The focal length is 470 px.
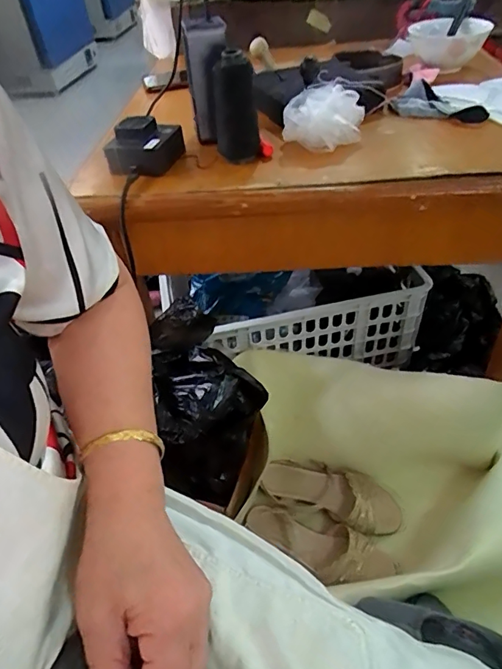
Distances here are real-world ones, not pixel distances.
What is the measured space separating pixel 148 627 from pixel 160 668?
21 millimetres

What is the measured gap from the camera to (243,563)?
360mm

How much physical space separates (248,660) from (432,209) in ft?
1.44

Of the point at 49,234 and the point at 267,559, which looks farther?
the point at 267,559

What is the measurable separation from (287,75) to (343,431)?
577 mm

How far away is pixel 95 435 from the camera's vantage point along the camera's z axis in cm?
32.2

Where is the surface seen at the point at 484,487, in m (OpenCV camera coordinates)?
(0.390, 0.255, 0.778)

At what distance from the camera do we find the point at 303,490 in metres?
0.81

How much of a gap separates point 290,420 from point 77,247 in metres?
0.61

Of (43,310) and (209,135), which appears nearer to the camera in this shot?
(43,310)

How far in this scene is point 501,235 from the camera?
0.52 metres

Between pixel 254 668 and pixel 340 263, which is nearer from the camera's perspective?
pixel 254 668

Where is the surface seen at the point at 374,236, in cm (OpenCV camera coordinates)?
(14.0, -11.1, 53.0)

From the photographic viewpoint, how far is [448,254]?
1.792 feet

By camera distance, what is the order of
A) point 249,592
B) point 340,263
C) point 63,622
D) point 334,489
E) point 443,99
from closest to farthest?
point 63,622
point 249,592
point 340,263
point 443,99
point 334,489

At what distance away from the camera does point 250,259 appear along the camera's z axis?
59.3 cm

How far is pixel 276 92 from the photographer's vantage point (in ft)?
2.10

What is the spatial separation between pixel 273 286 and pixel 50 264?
23.12 inches

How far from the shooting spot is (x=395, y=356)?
95.2 cm

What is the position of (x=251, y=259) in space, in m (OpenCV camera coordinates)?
(0.000, -0.096, 0.593)

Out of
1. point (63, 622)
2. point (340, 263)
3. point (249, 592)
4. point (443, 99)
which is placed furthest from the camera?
point (443, 99)

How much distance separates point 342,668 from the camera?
29.9 centimetres

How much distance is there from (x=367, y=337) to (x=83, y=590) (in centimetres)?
72.7
